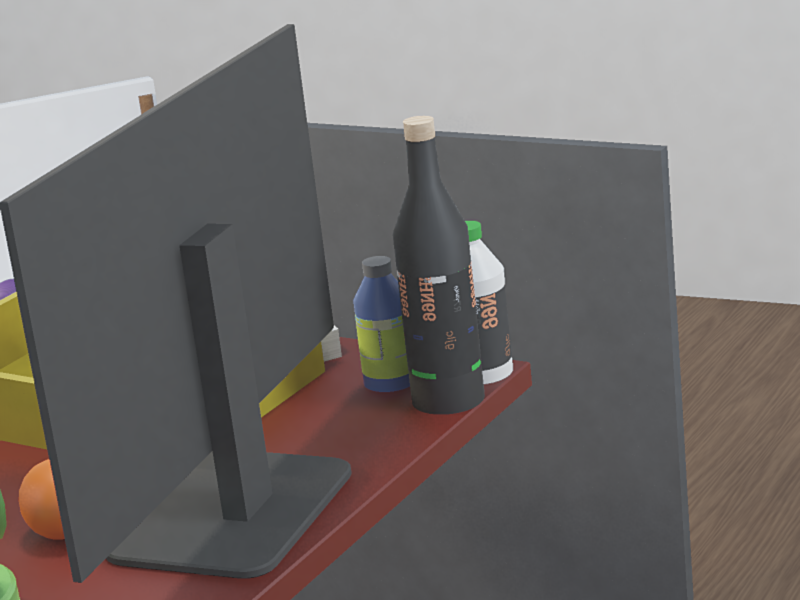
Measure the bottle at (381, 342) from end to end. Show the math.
Physical span ≈ 14.4 cm
Opposite edges: (371, 257), (387, 391)
Apparent span = √((387 - 371)² + (391 - 257)²) = 135 px
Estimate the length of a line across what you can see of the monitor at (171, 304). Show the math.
Physical span ≈ 40.9 cm
Opposite edges: (146, 111), (207, 574)
Apparent span = √((207 - 146)² + (574 - 111)²) = 467 px
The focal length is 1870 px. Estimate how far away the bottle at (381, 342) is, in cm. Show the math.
Distance from the camera = focal length · physical span / apparent span = 1870 · 14.4 / 135 = 199.5 cm
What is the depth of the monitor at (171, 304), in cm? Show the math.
Distance from the camera = focal length · physical span / apparent span = 1870 · 40.9 / 467 = 163.8 cm
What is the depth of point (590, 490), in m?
2.471
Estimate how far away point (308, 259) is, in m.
1.883
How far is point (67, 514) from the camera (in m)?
1.480
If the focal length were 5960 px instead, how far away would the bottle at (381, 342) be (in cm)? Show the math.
Distance from the camera = focal length · physical span / apparent span = 5960 · 14.4 / 135 = 635.7 cm
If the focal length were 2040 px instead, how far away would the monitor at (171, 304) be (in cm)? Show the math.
Distance from the camera = focal length · physical span / apparent span = 2040 · 40.9 / 467 = 178.7 cm
